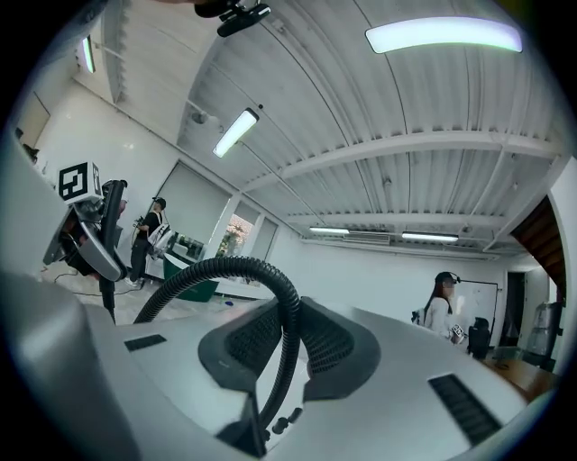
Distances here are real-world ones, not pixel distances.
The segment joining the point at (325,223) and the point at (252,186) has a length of 2.2 m.
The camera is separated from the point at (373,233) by 3.1 m.
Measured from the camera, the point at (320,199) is 2.9 m away.
